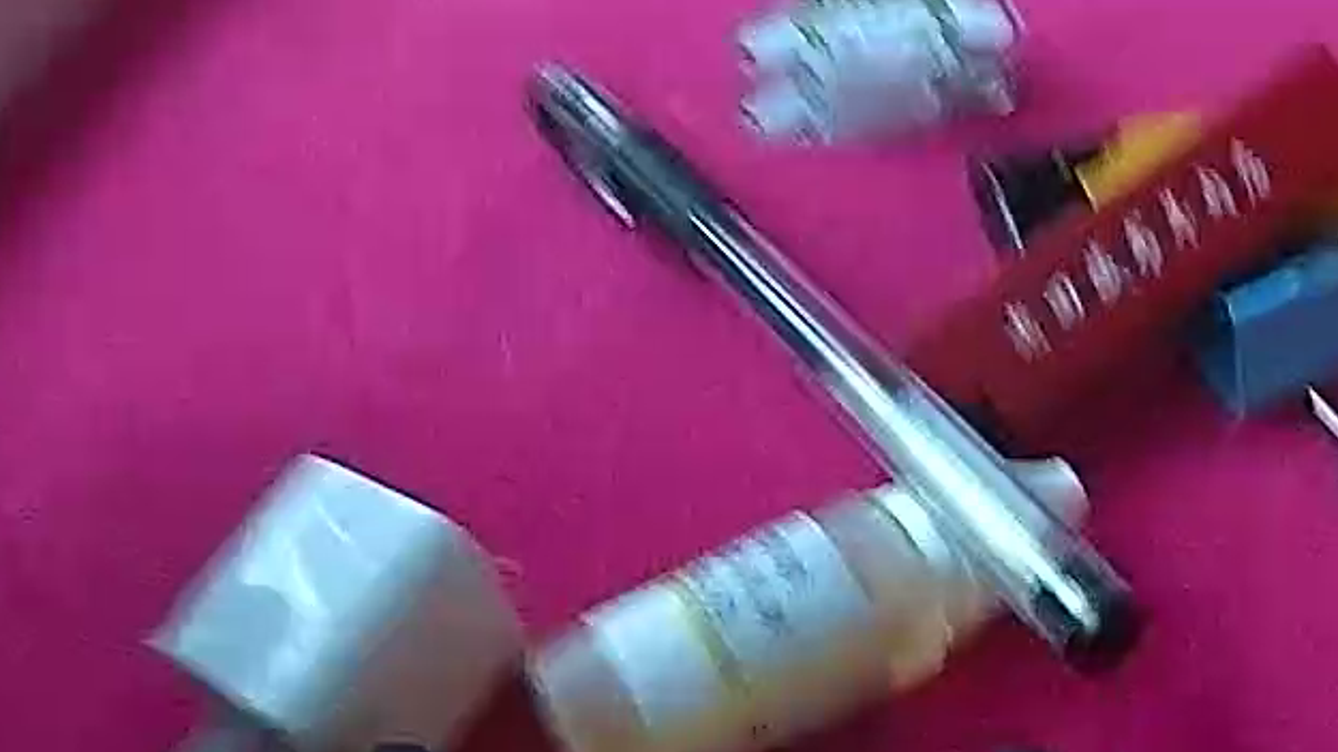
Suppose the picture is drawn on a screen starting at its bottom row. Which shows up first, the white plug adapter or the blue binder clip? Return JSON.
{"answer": "the white plug adapter"}
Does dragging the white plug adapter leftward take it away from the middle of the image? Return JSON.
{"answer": "yes"}
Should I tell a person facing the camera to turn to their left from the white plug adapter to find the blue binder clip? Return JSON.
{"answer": "yes"}
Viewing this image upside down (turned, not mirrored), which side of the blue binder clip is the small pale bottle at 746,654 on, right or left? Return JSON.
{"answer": "right"}
